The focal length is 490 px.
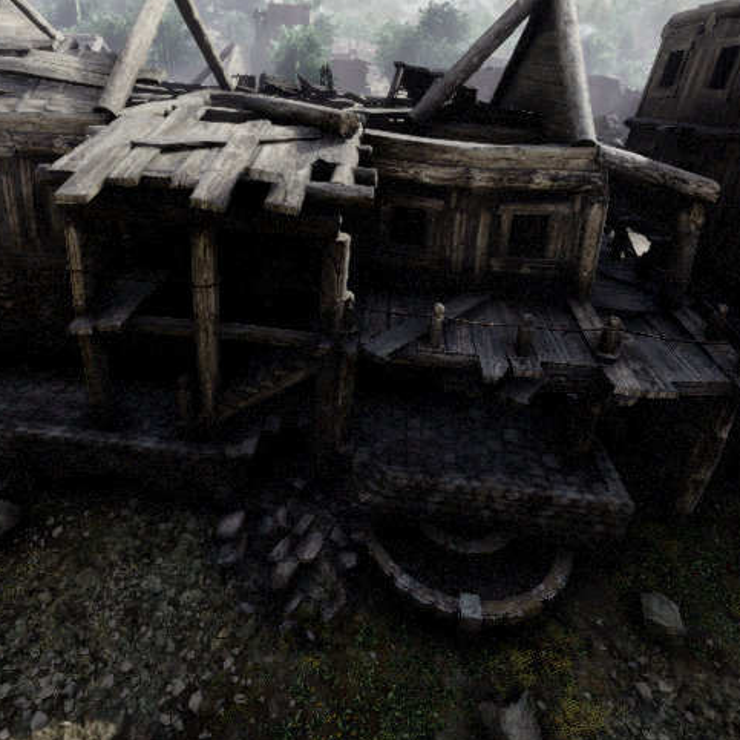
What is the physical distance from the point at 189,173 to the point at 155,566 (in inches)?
280

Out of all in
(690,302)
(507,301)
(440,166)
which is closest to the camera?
(440,166)

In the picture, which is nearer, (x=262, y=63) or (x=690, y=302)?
(x=690, y=302)

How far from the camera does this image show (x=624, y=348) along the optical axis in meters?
9.68

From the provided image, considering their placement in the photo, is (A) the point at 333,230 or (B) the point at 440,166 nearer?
(A) the point at 333,230

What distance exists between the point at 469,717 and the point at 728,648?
4613 mm

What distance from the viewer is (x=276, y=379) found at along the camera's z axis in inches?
361

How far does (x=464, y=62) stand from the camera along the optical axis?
10773 mm

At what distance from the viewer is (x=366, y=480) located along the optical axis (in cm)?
973

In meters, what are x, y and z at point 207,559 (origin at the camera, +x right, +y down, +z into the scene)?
(-3.08, 3.53, 9.32)

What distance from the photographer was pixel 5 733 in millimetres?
7277

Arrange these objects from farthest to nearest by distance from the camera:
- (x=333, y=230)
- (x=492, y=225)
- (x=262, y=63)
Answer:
(x=262, y=63) > (x=492, y=225) > (x=333, y=230)

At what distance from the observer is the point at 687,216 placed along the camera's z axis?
32.5 ft

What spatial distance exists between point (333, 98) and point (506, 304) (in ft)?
30.8

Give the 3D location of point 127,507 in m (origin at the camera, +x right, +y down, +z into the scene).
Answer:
(-5.02, 2.81, 10.02)

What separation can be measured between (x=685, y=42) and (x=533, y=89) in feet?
18.0

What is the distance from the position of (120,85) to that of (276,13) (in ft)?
150

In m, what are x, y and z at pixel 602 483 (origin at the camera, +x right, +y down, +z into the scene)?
(4.27, 2.05, 9.66)

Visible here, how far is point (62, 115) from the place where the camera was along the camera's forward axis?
29.0ft

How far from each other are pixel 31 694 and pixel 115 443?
4028 mm

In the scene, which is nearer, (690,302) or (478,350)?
(478,350)

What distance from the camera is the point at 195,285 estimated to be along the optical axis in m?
8.17

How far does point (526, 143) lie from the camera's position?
11.3 meters
